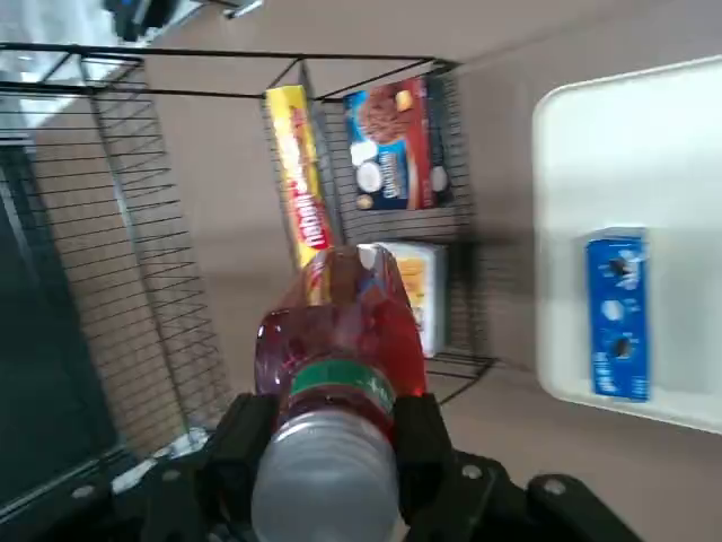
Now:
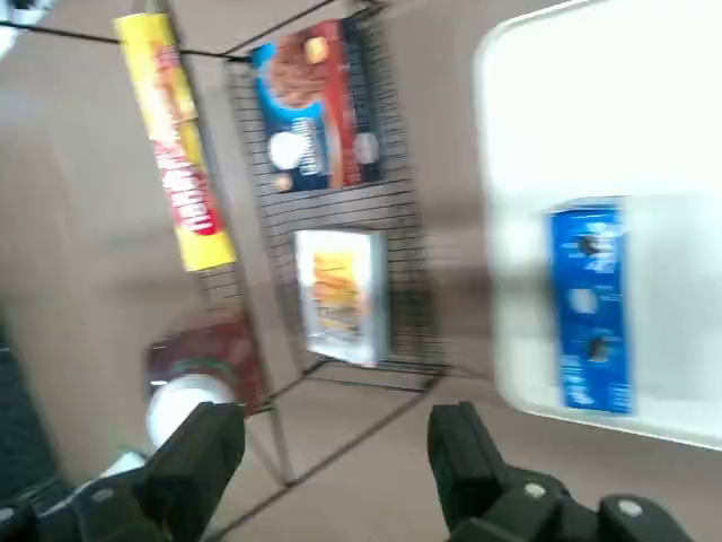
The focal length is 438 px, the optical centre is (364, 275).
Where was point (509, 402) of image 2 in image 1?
[546, 390]
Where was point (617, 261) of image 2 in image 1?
[640, 280]
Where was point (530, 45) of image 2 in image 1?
[578, 107]
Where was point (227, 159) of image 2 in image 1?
hidden
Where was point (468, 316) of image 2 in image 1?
[515, 318]
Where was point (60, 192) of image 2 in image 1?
[147, 194]
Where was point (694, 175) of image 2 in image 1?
[705, 216]
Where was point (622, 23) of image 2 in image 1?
[652, 96]
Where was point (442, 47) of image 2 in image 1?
[505, 102]
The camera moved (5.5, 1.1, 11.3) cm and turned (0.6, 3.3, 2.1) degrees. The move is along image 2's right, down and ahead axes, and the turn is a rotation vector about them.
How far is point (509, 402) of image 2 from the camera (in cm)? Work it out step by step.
Same point in image 1: (546, 390)
Lens distortion: small
Corrected for the turn = (546, 390) rotated by (-0.6, -3.3, -2.1) degrees = (522, 386)
Parallax in y = 386 − 402 = -16 px
Pixels from centre = 386 − 275 = 111 px
Depth = (focal length × move down − pixels from centre × move ahead) / parallax = (438 × 1.1 − 111 × 11.3) / (-16) = (481.8 − 1254.3) / (-16) = -772.5 / (-16) = 48.3 cm
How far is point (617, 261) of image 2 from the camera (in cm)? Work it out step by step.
Same point in image 1: (640, 280)
Lens distortion: small
Corrected for the turn = (640, 280) rotated by (-0.6, -3.3, -2.1) degrees = (606, 275)
Parallax in y = 275 − 261 = 14 px
Pixels from centre = 275 − 275 = 0 px
Depth = (focal length × move down − pixels from centre × move ahead) / parallax = (438 × 1.1 − 0 × 11.3) / 14 = (481.8 − 0) / 14 = 481.8 / 14 = 34.4 cm
